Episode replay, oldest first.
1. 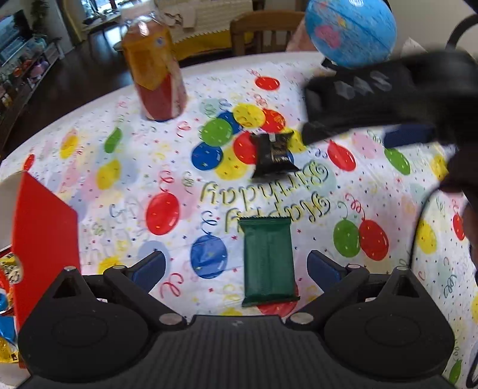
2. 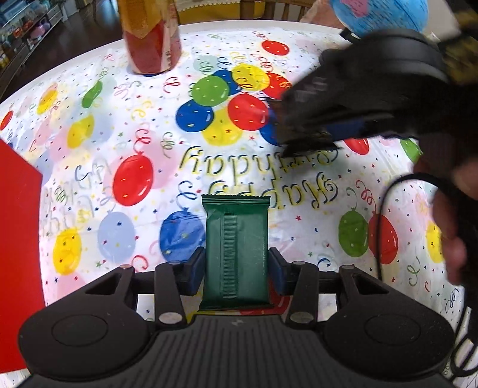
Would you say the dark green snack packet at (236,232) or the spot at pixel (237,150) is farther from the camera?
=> the spot at pixel (237,150)
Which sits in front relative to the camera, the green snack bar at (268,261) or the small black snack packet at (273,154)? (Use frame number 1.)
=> the green snack bar
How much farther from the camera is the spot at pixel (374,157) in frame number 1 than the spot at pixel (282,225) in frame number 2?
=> 0.089 m
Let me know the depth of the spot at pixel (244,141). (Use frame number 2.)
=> ~0.209 m
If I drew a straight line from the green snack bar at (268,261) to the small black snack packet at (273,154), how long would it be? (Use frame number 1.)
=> ~0.113 m
